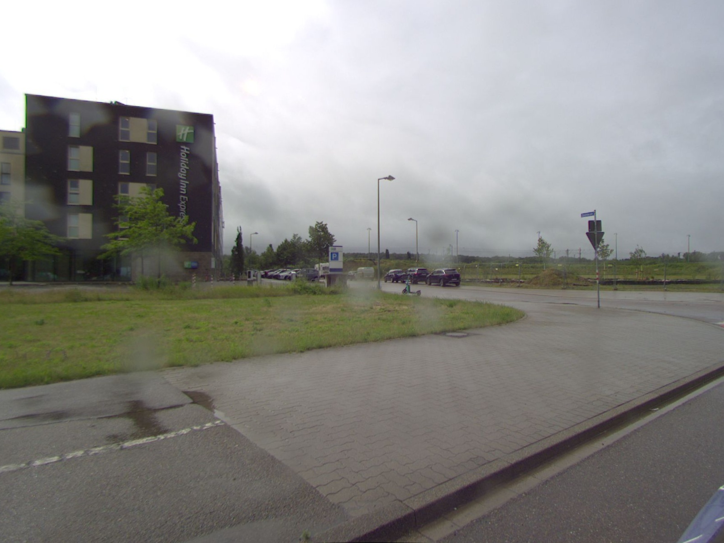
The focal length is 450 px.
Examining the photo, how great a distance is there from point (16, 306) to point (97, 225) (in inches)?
1162

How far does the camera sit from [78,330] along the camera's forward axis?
34.0 ft

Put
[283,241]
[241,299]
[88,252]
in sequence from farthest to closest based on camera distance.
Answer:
[283,241], [88,252], [241,299]

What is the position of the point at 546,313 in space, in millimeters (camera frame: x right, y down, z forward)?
(5873, 1282, 14098)

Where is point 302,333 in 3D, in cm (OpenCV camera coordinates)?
(-122, 124, 939)

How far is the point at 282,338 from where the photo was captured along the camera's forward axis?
8.24 metres

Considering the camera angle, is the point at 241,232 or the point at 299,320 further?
the point at 241,232

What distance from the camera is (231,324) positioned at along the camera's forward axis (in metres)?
11.3

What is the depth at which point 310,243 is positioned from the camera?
140 ft

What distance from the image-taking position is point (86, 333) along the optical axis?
382 inches

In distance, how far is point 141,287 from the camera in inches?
919

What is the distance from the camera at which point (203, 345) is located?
807cm

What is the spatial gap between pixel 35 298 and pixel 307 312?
11.1 meters

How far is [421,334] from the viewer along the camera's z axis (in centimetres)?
926

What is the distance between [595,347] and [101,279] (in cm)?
4445

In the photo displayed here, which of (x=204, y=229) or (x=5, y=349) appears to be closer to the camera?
(x=5, y=349)

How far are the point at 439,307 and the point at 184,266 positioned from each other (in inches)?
1332

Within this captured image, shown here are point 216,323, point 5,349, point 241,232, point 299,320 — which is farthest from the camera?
point 241,232

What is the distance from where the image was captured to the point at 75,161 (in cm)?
4194

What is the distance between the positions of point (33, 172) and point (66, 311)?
114 feet

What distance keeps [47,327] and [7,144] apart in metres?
53.8

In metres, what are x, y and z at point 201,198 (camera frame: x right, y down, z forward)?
(-15.83, -6.93, 44.70)

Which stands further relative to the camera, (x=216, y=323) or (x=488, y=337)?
(x=216, y=323)
